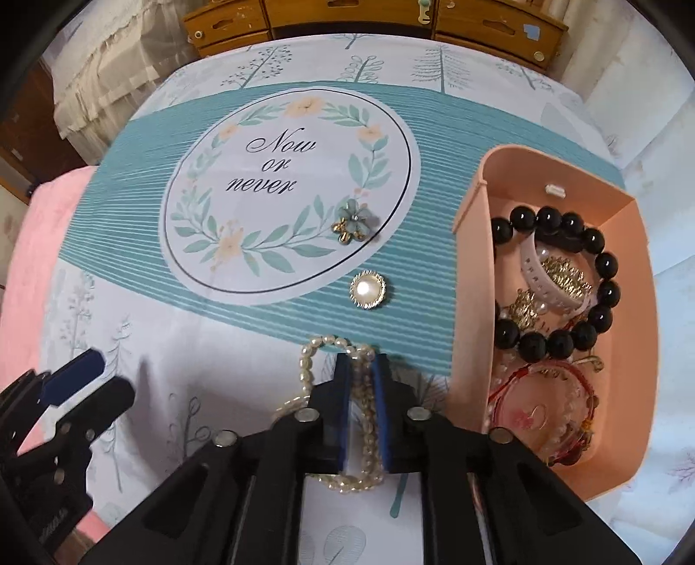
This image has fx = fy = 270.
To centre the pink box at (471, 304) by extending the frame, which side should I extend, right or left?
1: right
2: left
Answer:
1: right
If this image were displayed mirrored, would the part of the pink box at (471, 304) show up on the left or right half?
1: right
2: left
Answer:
2: left
